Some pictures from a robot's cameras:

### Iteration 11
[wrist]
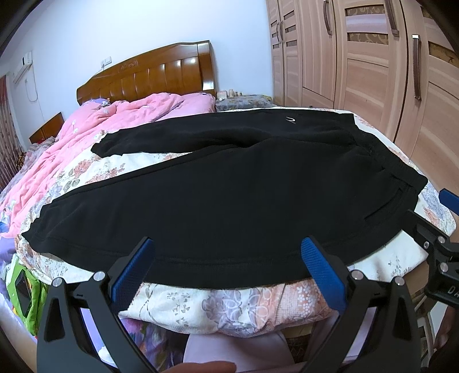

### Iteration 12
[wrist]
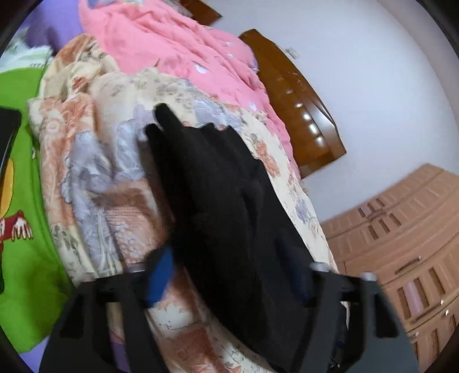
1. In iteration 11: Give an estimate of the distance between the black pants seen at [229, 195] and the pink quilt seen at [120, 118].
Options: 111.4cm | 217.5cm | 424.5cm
111.4cm
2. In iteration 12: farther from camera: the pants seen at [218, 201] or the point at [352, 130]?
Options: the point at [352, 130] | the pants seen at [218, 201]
the point at [352, 130]
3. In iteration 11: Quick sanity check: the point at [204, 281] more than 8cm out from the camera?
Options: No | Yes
Yes
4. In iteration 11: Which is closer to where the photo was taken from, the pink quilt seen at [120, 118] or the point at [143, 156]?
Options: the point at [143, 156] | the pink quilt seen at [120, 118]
the point at [143, 156]
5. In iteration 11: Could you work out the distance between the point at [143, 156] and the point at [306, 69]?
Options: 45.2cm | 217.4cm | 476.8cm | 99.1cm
99.1cm
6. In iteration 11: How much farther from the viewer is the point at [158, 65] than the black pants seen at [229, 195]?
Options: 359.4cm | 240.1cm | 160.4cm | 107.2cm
107.2cm
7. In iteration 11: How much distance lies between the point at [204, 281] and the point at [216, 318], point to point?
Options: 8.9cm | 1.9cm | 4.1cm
4.1cm
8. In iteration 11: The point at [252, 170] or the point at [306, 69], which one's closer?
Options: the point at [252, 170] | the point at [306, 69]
the point at [252, 170]
